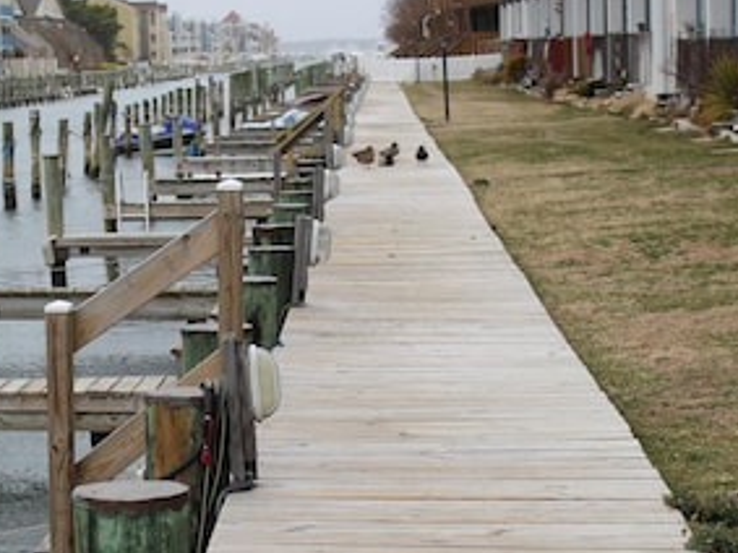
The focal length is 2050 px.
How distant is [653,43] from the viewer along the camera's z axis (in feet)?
172

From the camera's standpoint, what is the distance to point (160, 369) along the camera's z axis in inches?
868

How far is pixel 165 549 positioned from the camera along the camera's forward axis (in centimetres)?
743

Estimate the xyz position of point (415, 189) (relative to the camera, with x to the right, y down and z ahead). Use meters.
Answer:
(0.70, -1.31, 30.74)

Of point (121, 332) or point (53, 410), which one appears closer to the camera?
point (53, 410)

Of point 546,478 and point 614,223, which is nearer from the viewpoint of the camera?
point 546,478

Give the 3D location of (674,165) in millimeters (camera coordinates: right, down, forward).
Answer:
(4895, -1780, 33287)

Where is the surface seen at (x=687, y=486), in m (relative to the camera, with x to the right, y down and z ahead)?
(1.57, 1.04, 10.23)

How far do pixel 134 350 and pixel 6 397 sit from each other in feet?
26.6

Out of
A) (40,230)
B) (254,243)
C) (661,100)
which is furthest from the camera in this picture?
(661,100)

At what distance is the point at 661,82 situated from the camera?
51479 millimetres

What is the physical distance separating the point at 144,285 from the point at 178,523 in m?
1.71

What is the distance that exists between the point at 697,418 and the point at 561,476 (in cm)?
228

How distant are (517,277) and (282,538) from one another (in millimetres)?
10068

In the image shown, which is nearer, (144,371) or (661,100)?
(144,371)

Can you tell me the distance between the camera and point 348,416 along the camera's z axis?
11.7 m

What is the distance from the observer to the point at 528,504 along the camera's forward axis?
945 cm

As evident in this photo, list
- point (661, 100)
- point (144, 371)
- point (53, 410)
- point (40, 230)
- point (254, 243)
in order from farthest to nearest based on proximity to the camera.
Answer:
point (661, 100) → point (40, 230) → point (144, 371) → point (254, 243) → point (53, 410)

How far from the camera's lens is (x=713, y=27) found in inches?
1792

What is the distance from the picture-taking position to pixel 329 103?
35.4 m

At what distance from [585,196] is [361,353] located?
14.6 metres

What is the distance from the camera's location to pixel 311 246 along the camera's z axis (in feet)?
56.5

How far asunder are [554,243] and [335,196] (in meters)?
6.52
